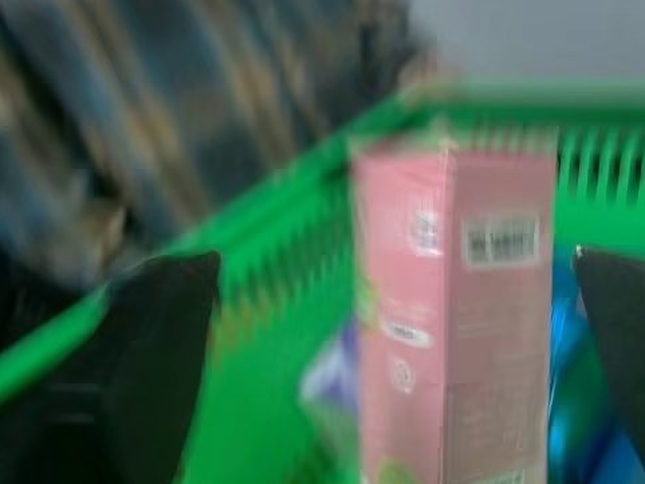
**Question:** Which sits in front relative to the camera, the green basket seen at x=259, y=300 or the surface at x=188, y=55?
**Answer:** the green basket seen at x=259, y=300

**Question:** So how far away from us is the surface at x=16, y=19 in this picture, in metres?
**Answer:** 0.393 metres

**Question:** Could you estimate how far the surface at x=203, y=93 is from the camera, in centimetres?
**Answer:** 45.7 centimetres

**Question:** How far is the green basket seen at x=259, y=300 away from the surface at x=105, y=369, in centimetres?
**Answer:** 23.7 centimetres

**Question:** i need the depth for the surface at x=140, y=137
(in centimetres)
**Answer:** 43.4 centimetres

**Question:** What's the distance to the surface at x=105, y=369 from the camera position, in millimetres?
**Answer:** 66 millimetres

